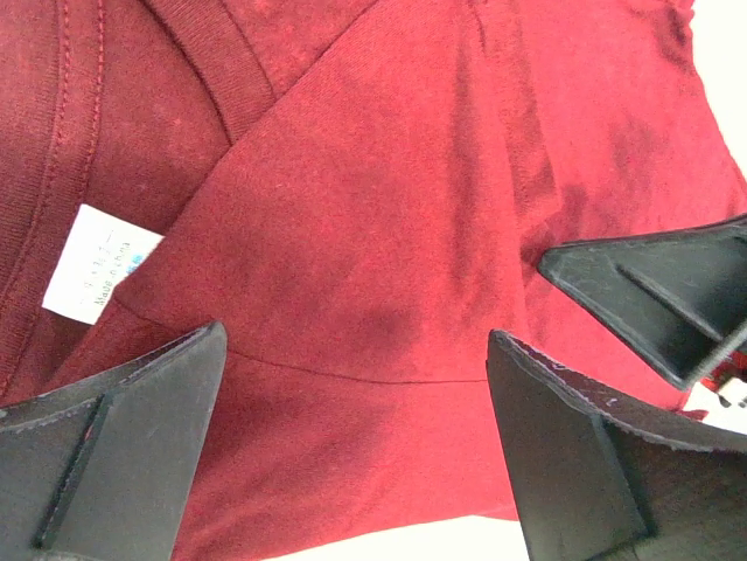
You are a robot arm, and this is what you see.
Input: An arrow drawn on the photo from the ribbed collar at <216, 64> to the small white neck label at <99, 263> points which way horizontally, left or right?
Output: left
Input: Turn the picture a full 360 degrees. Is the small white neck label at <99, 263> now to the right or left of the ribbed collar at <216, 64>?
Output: left
